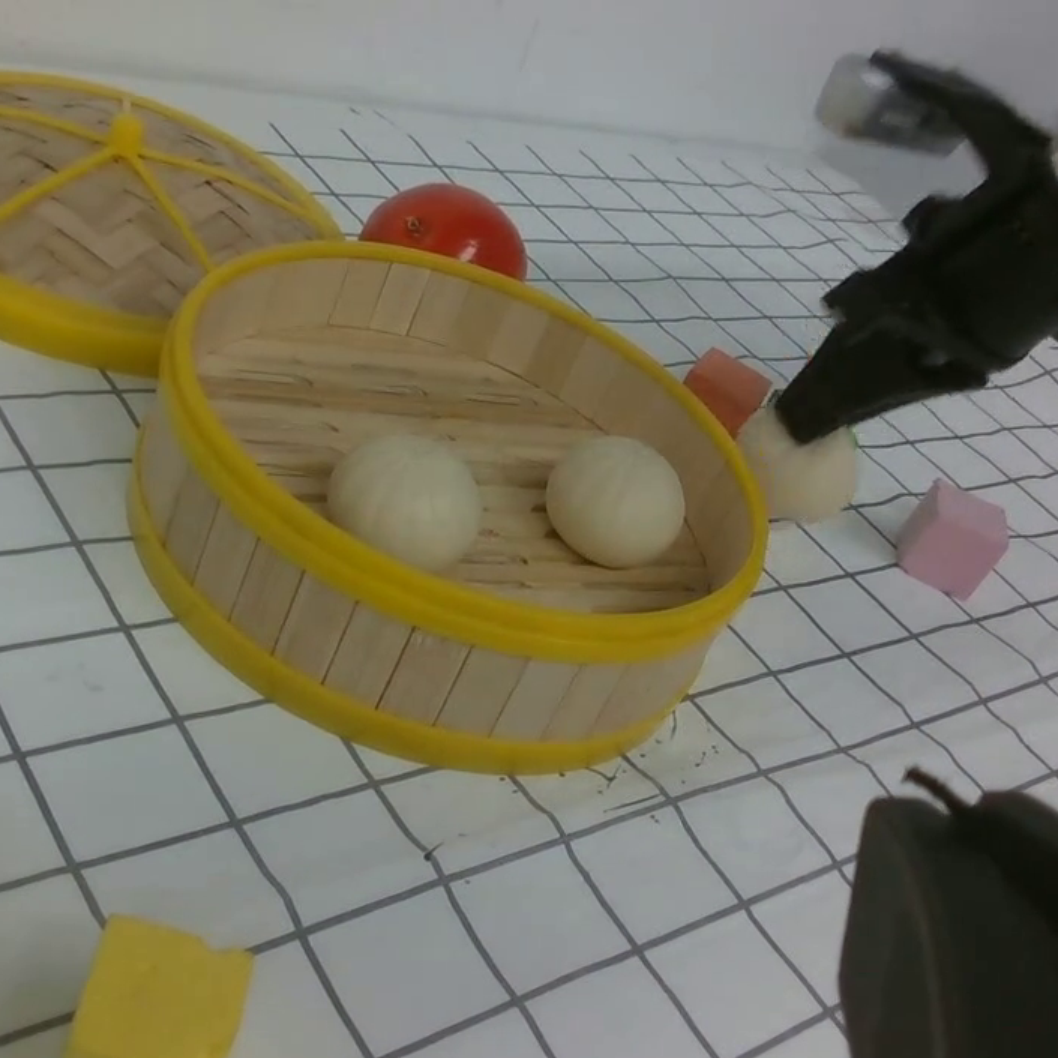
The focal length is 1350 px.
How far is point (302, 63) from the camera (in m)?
0.784
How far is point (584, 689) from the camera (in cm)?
41.7
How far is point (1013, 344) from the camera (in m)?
0.485
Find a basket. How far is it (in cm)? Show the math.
Pixel: (506, 665)
Endpoints: (161, 374), (707, 647)
Size in pixels = √((707 − 161)² + (647 − 374)²) = 610 px
Physical size ≈ 19.2 cm
Distance from the camera = focal length × physical size ÷ size in pixels = 1350 × 19.2 ÷ 610 = 42.5 cm
